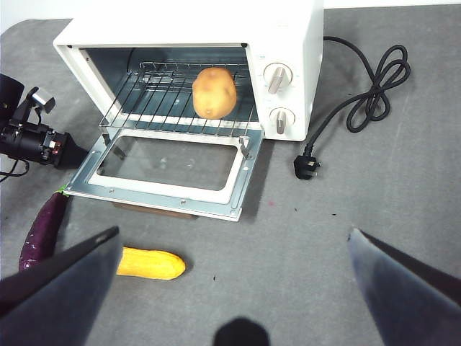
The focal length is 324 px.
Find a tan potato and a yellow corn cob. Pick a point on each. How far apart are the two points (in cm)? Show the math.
Tan potato: pixel (213, 93), depth ≈ 44.5 cm
Yellow corn cob: pixel (149, 263), depth ≈ 42.4 cm
Difference across the image ≈ 24.2 cm
Depth difference = 44.5 - 42.4 = 2.1 cm
Distance = √(difference across the image² + depth difference²) = √(24.2² + 2.1²) = 24.3 cm
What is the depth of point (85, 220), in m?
0.525
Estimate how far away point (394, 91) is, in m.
0.566
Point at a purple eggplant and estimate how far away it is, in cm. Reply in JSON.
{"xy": [43, 231], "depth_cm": 48.6}
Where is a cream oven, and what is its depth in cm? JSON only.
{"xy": [288, 28], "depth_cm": 37.9}
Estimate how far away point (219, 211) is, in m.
0.438
